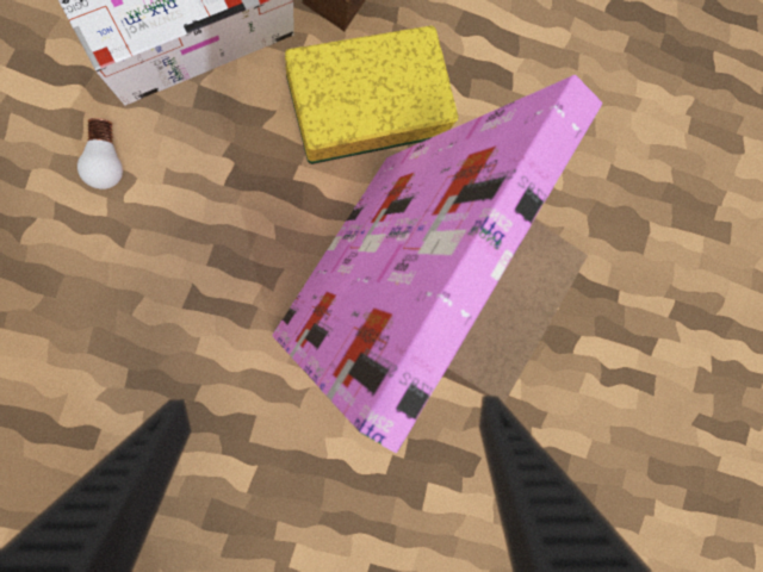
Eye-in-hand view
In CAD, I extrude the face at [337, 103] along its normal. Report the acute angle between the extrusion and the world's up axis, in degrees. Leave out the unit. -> 0
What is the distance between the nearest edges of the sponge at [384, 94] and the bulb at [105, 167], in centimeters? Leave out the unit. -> 11.2
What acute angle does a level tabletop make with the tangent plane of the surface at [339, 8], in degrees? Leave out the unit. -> 90
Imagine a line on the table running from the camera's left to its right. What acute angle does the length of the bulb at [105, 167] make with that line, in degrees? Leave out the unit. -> 88
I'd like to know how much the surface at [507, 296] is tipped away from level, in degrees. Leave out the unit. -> 0
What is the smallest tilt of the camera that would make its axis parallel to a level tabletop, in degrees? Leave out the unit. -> 81
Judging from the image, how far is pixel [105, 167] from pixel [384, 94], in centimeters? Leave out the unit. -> 17.4
